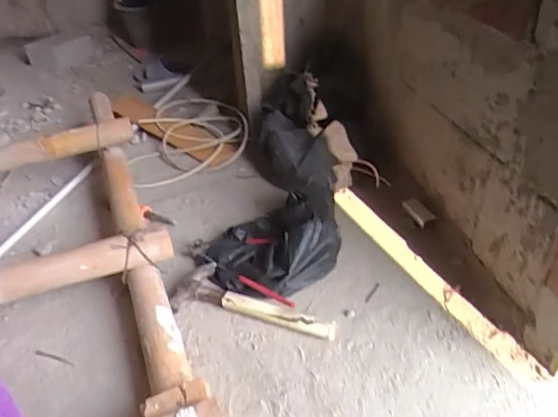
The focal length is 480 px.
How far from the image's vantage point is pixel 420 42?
0.841 meters

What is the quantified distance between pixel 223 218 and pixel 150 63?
2.800 ft

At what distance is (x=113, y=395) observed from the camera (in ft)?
2.387

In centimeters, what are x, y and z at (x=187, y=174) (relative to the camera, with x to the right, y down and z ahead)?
(-21.5, -8.0, 114.2)

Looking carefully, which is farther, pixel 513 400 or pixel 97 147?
pixel 97 147

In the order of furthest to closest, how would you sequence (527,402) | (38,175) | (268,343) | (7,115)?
(7,115), (38,175), (268,343), (527,402)

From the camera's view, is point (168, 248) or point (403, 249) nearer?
point (168, 248)

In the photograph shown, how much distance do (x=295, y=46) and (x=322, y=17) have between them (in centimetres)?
8.5

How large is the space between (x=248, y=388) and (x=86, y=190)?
66.4 centimetres

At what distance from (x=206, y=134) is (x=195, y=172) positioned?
0.497 ft

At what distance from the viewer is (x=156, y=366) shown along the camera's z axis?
656 mm

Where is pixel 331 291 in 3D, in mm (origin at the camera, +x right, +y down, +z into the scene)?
(89, 141, 822)

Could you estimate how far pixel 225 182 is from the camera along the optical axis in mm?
1117

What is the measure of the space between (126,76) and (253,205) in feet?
3.000

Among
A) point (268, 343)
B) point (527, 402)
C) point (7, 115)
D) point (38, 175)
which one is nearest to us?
point (527, 402)

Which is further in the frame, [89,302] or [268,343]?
[89,302]

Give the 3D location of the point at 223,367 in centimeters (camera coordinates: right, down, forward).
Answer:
(-8.3, 23.8, 72.4)

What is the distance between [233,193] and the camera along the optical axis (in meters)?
1.076

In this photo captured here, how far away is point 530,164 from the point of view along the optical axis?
0.638m

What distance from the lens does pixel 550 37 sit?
1.821ft

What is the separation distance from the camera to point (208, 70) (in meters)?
1.436

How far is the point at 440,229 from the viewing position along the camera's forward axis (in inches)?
34.24

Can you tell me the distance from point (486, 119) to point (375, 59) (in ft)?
1.088
